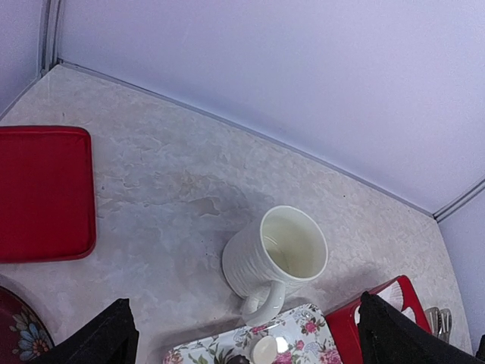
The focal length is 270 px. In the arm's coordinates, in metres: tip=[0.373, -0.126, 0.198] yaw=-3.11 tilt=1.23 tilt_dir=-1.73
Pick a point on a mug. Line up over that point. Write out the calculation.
Mug: pixel (276, 268)
Where the gripper would land: (157, 348)
Offset right in the image ≈ 0.087 m
Offset up in the image ≈ 0.076 m
Image right, in the arm's axes = (cos(yaw), sin(yaw)) = (cos(-3.11), sin(-3.11)) = (-1.000, -0.032)
Image up, in the arm's axes = (-sin(yaw), cos(yaw)) = (0.032, -1.000)
Move = offset right × image right + offset up × image up = 0.087 × (-1.000, -0.032) + 0.076 × (0.032, -1.000) = (-0.085, -0.079) m
New position = tip + move = (0.373, -0.126) + (-0.085, -0.079) = (0.288, -0.205) m
Length of the move = √((-0.085)² + (-0.079)²) = 0.116 m
Already lined up (within 0.02 m)? 0.116 ≥ 0.02, so no
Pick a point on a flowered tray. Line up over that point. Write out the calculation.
Flowered tray: pixel (300, 331)
Where the gripper would land: (157, 348)
Offset right in the image ≈ 0.174 m
Offset up in the image ≈ 0.032 m
Image right, in the arm's axes = (cos(yaw), sin(yaw)) = (cos(-3.11), sin(-3.11)) = (-1.000, -0.032)
Image up, in the arm's axes = (-sin(yaw), cos(yaw)) = (0.032, -1.000)
Move = offset right × image right + offset up × image up = 0.174 × (-1.000, -0.032) + 0.032 × (0.032, -1.000) = (-0.173, -0.038) m
New position = tip + move = (0.373, -0.126) + (-0.173, -0.038) = (0.200, -0.164) m
Length of the move = √((-0.173)² + (-0.038)²) = 0.177 m
Already lined up (within 0.02 m)? 0.177 ≥ 0.02, so no
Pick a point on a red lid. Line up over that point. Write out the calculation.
Red lid: pixel (48, 215)
Where the gripper would land: (157, 348)
Offset right in the image ≈ -0.147 m
Offset up in the image ≈ 0.110 m
Image right, in the arm's axes = (cos(yaw), sin(yaw)) = (cos(-3.11), sin(-3.11)) = (-1.000, -0.032)
Image up, in the arm's axes = (-sin(yaw), cos(yaw)) = (0.032, -1.000)
Move = offset right × image right + offset up × image up = -0.147 × (-1.000, -0.032) + 0.110 × (0.032, -1.000) = (0.151, -0.105) m
New position = tip + move = (0.373, -0.126) + (0.151, -0.105) = (0.524, -0.231) m
Length of the move = √(0.151² + (-0.105)²) = 0.184 m
Already lined up (within 0.02 m)? 0.184 ≥ 0.02, so no
